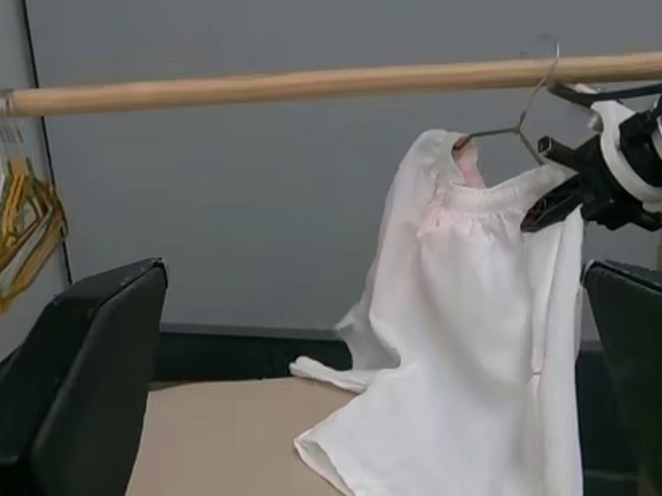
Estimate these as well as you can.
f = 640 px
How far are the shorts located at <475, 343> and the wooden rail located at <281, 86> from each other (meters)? ~0.321 m
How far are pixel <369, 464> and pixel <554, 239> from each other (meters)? ~0.242 m
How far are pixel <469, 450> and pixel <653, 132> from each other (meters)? ~0.283 m
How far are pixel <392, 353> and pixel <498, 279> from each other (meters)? ~0.133 m
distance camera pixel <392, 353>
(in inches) ~24.6 in
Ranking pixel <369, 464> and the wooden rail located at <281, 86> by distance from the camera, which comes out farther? the wooden rail located at <281, 86>
